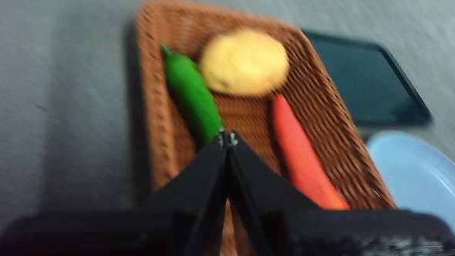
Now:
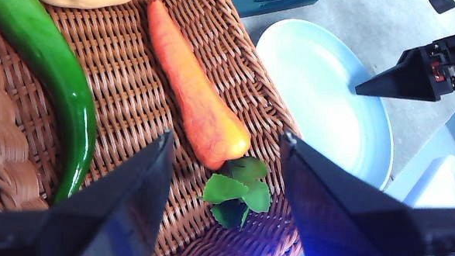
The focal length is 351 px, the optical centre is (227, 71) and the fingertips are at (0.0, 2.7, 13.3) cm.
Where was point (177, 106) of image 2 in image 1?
[289, 179]
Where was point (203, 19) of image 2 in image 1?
[319, 116]
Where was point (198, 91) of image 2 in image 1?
[310, 170]
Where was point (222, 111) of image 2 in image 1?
[331, 191]
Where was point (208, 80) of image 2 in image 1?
[320, 165]
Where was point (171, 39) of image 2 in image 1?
[290, 126]
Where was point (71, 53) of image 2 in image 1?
[221, 119]
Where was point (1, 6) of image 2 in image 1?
[183, 82]
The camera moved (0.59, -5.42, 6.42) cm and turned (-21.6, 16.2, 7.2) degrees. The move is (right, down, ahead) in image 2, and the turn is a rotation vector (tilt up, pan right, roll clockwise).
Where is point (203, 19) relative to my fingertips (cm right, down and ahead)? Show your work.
Match in image 1: (319, 116)
Lens distortion: small
With the camera's turn undone = (319, 116) rotated by (21.6, -16.2, -7.2) degrees = (214, -24)
Shift in y = -24 - 19 = -43 px
Pixels from centre = -24 - 71 = -95 px
Depth = (focal length * move down - pixels from centre * move ahead) / shift = (351 * (-5.42) - (-95) * 6.42) / (-43) = (-1902.42 - (-609.9)) / (-43) = -1292.52 / (-43) = 30.1 cm
Right of the camera = (x - centre x) * depth / focal length = (203 - 227) * 30.1 / 351 = -2.1 cm
Down from the camera = (y - centre y) * depth / focal length = (19 - 71) * 30.1 / 351 = -4.5 cm
Offset = (right, down, depth) - fingertips = (-2.1, -4.5, 30.1) - (0.0, 2.7, 13.3) = (-2.1, -7.2, 16.8) cm
Between the fingers? no
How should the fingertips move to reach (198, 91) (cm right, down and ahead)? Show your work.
Match in image 1: (310, 170)
Lens distortion: small
With the camera's turn undone = (310, 170) rotated by (21.6, -16.2, -7.2) degrees = (210, 29)
Shift in y = 29 - 91 = -62 px
Pixels from centre = 29 - 71 = -42 px
Depth = (focal length * move down - pixels from centre * move ahead) / shift = (351 * (-5.42) - (-42) * 6.42) / (-62) = (-1902.42 - (-269.64)) / (-62) = -1632.78 / (-62) = 26.3 cm
Right of the camera = (x - centre x) * depth / focal length = (198 - 227) * 26.3 / 351 = -2.2 cm
Down from the camera = (y - centre y) * depth / focal length = (91 - 71) * 26.3 / 351 = 1.5 cm
Offset = (right, down, depth) - fingertips = (-2.2, 1.5, 26.3) - (0.0, 2.7, 13.3) = (-2.2, -1.2, 13.0) cm
Between the fingers? no
